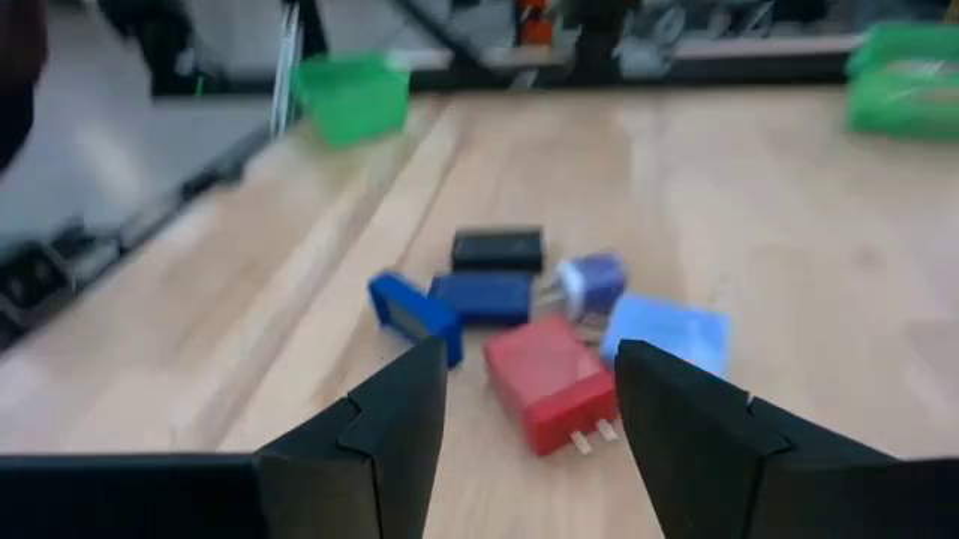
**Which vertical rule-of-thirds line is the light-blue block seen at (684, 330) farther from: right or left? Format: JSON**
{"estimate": "left"}

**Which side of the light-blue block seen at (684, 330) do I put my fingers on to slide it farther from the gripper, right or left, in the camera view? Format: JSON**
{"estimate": "left"}

